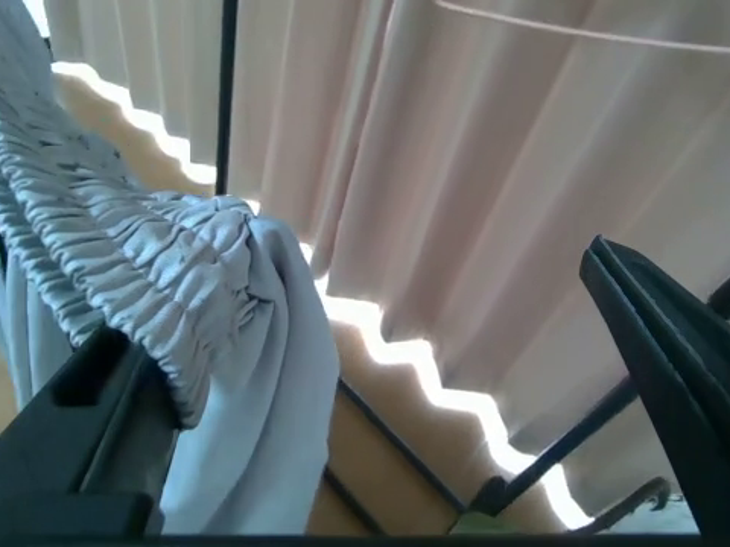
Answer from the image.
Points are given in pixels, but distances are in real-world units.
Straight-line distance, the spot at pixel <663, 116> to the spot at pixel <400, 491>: 31.7in.
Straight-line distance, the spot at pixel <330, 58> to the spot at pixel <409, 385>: 28.6in.
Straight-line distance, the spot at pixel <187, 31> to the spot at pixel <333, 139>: 17.0in.
